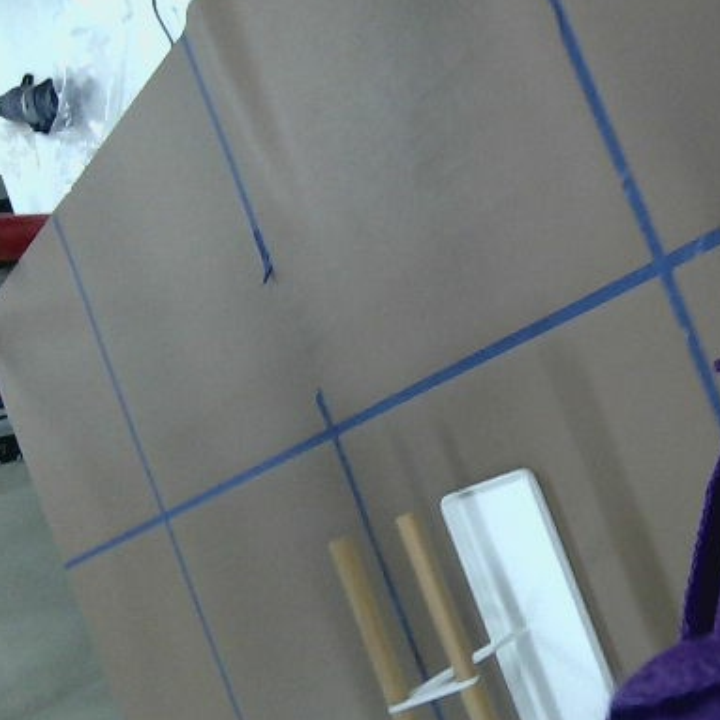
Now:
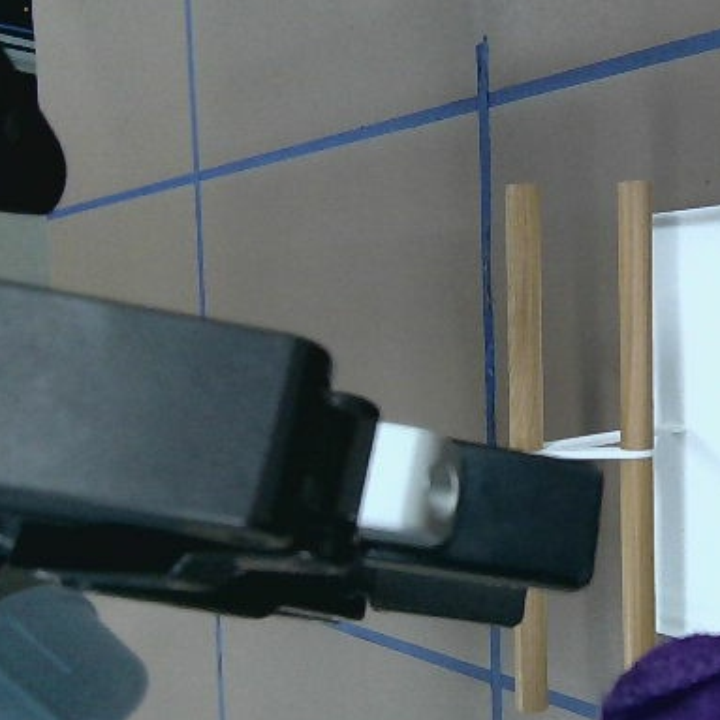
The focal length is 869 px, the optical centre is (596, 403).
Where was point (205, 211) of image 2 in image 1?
[181, 542]
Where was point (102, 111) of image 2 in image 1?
[83, 479]
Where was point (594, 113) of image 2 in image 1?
[401, 429]
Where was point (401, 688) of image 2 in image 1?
out of view
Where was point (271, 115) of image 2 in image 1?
[202, 463]
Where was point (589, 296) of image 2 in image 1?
[442, 550]
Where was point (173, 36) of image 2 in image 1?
[117, 417]
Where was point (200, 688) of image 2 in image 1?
out of view
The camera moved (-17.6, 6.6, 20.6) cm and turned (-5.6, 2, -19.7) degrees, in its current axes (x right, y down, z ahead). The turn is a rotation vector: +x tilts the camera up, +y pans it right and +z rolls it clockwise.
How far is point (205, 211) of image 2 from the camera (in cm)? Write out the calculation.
Same point in image 1: (181, 542)
Lens distortion: small
Corrected for the turn = (181, 542) rotated by (5.6, -2, 19.7) degrees = (136, 304)
Shift in y = 304 − 211 = 93 px
Pixels from centre = 304 − 403 = -99 px
Depth = (focal length × move down − pixels from centre × move ahead) ÷ shift = (869 × 6.6 − (-99) × 20.6) ÷ 93 = (5735.4 − (-2039.4)) ÷ 93 = 7774.8 ÷ 93 = 83.6 cm
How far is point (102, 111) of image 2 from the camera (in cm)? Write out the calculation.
Same point in image 1: (83, 479)
Lens distortion: small
Corrected for the turn = (83, 479) rotated by (5.6, -2, 19.7) degrees = (58, 209)
Shift in y = 209 − 111 = 98 px
Pixels from centre = 209 − 403 = -194 px
Depth = (focal length × move down − pixels from centre × move ahead) ÷ shift = (869 × 6.6 − (-194) × 20.6) ÷ 98 = (5735.4 − (-3996.4)) ÷ 98 = 9731.8 ÷ 98 = 99.3 cm
